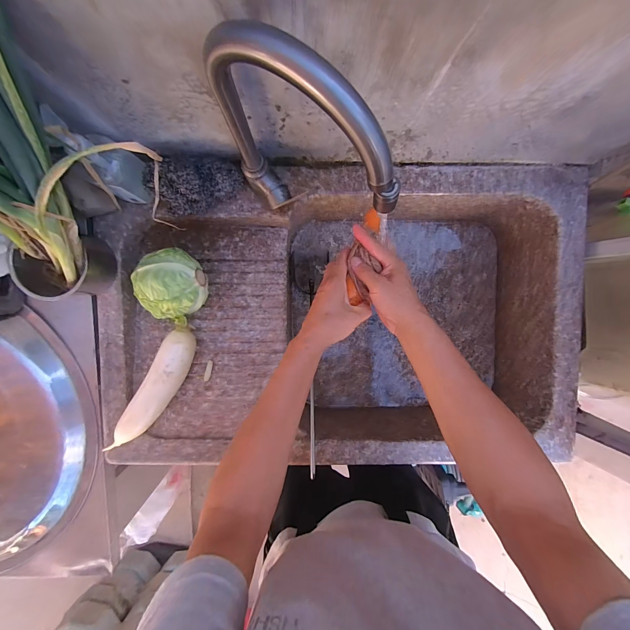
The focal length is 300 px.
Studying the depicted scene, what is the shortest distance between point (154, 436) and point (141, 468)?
231 millimetres

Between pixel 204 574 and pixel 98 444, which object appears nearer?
pixel 204 574

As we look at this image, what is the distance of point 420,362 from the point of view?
366mm

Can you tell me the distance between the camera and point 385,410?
0.687m

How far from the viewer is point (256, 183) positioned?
18.23 inches

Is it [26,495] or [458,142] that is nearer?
[458,142]

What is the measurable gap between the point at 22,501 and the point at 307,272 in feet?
2.127

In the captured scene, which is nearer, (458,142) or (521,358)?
(458,142)

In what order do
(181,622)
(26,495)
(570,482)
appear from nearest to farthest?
(181,622) → (26,495) → (570,482)

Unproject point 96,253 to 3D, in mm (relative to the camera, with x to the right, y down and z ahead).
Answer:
(-364, -103, 498)

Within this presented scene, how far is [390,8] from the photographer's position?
0.230 metres

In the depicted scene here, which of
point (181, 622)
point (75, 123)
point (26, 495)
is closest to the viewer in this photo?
point (181, 622)

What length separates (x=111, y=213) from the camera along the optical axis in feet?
1.660

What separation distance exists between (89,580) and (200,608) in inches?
74.06

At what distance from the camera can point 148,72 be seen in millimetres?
300

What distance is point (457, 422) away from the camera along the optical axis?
1.094 ft

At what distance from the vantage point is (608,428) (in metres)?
0.501

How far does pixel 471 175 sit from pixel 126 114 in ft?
1.711

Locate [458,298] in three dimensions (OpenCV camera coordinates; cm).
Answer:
(33.6, -3.8, 69.9)

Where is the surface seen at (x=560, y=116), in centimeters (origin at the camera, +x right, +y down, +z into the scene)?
(30.7, -24.8, 37.4)

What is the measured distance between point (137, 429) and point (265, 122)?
1.677 ft

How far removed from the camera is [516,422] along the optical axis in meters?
0.309

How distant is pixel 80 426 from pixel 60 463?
0.068 m
